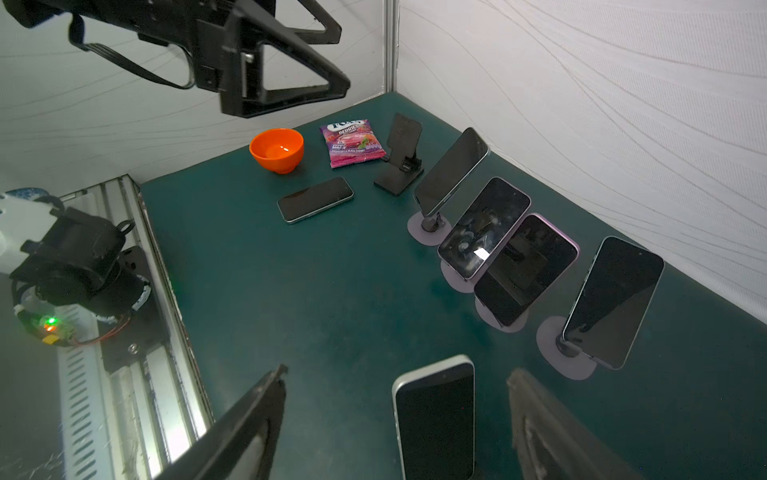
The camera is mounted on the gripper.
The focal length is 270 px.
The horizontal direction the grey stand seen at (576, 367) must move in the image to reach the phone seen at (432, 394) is left.
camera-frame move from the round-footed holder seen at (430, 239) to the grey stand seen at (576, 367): 0.19 m to the right, 0.17 m down and 0.13 m back
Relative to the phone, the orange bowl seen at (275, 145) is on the left in the image.
